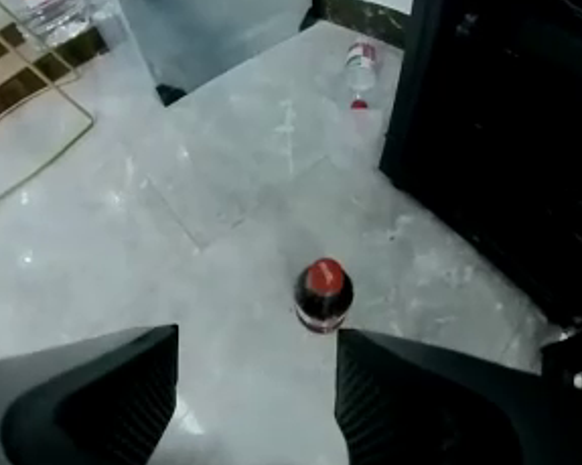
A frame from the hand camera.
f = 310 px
[request] If I'm looking through this camera, how far away is point (88,262)? No need to be exact. Spell it out.
[reply] Four hundred ninety-one millimetres
[request] Please report the distance between the lens and point (361,299). No need to be exact. Spell it out.
[reply] Four hundred thirty-two millimetres
[request] Distance from point (319,155) to point (361,299)? No need to be exact. Spell it out.
[reply] Two hundred seventy millimetres
[request] Of point (254,246) and point (130,181), which one is farther from the camera?
[reply] Point (130,181)
[request] Which of these two is further from the camera: point (268,344), point (319,155)?
[reply] Point (319,155)
